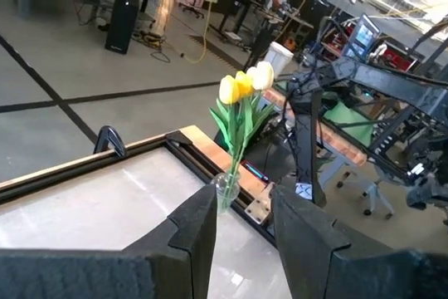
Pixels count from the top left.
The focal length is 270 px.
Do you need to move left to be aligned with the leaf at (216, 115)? Yep
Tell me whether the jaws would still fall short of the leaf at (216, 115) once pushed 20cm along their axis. Yep
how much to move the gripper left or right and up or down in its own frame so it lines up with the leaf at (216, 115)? Left 2.4cm, then down 5.4cm
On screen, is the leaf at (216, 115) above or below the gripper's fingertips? Above
